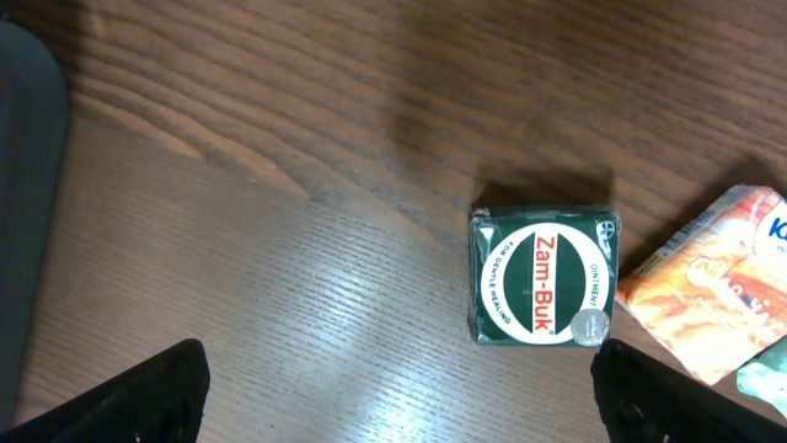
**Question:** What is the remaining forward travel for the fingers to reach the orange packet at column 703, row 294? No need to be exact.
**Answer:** 7 cm from the fingertips.

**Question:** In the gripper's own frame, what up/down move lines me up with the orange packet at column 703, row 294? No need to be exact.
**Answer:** The gripper should go 3 cm down.

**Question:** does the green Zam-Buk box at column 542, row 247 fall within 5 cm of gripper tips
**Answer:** no

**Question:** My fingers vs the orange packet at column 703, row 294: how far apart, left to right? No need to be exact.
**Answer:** Maybe 13 cm to the right.

